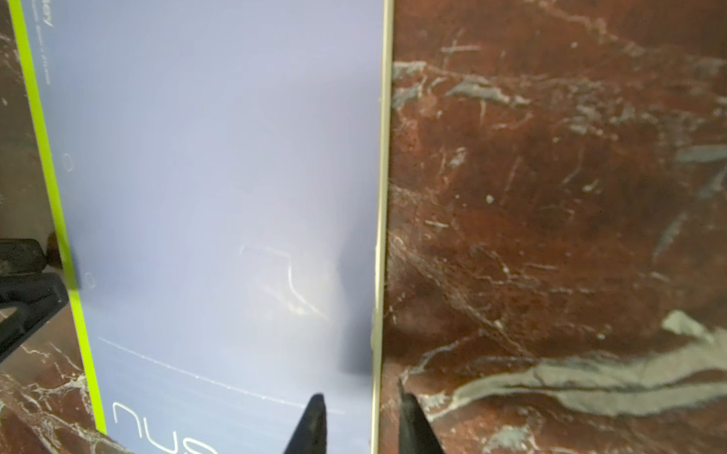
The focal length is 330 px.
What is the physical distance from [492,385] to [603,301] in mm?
39

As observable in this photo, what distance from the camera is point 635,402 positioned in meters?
0.091

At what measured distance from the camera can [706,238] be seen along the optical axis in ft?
0.256

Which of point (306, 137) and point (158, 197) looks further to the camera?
point (158, 197)

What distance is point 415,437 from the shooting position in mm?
76

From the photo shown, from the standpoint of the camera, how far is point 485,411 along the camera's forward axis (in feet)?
0.349

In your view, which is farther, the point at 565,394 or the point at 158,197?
the point at 158,197

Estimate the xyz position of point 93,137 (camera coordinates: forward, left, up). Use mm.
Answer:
(133, 109, 34)

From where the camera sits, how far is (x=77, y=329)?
0.167 meters

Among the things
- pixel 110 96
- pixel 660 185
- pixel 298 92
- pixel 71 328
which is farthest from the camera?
pixel 71 328

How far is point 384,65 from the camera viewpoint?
0.298 feet

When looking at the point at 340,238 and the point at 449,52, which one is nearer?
the point at 449,52

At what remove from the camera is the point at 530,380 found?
9.9 cm

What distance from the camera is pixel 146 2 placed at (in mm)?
110

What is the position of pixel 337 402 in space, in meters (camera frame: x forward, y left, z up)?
(0.122, 0.009, -0.059)

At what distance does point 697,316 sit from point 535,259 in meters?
0.038

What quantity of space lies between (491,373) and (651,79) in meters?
0.082

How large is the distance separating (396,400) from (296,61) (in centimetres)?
10.8

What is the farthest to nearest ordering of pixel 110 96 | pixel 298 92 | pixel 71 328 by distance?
pixel 71 328 > pixel 110 96 > pixel 298 92

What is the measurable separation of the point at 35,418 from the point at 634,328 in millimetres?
308

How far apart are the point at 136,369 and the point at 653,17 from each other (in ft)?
0.716

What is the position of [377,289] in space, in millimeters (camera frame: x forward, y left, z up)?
(107, -4, -18)

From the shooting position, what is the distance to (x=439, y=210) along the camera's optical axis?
9.6 cm
